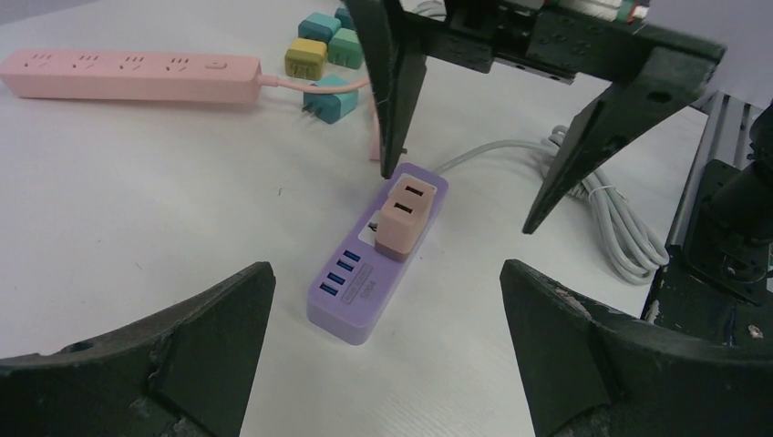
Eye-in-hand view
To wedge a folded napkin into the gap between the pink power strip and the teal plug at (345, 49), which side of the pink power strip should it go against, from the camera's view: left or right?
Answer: right
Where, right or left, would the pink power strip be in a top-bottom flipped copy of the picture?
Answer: left
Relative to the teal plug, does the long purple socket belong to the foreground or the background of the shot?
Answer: the foreground
